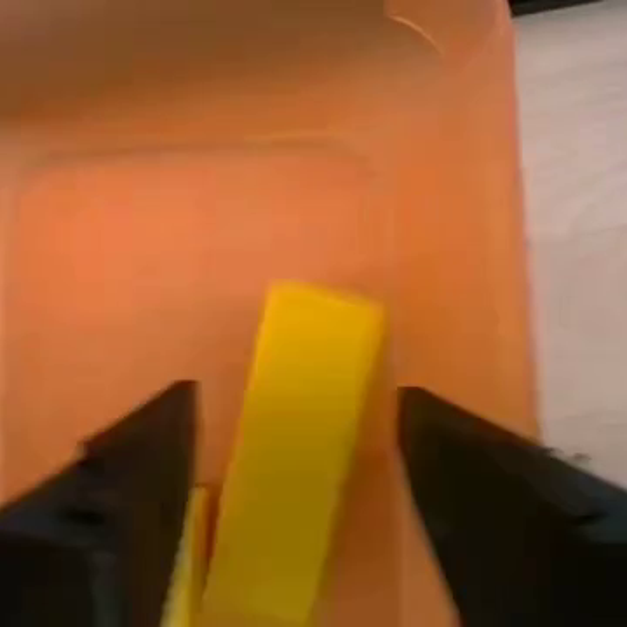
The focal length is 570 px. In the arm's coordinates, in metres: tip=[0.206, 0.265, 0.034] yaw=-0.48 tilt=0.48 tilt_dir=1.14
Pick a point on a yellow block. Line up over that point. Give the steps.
Yellow block: pixel (295, 443)
Spot straight below the gripper: (298, 415)
Offset right in the picture ~ 0.000 m
Offset up in the picture ~ -0.006 m
Picture right, in the arm's axes = (cos(yaw), sin(yaw)) = (cos(-0.48), sin(-0.48)) = (0.887, -0.462)
Picture up, in the arm's axes = (-sin(yaw), cos(yaw)) = (0.462, 0.887)
Move = offset right * picture right + offset up * picture up = 0.000 * (0.887, -0.462) + (-0.006) * (0.462, 0.887) = (-0.003, -0.005) m
Target = tip + move = (0.206, 0.265) + (-0.003, -0.005) = (0.203, 0.260) m
Length of the move = sqrt((-0.003)**2 + (-0.005)**2) = 0.006 m
Lined up already (within 0.02 m)? 0.006 < 0.02, so yes
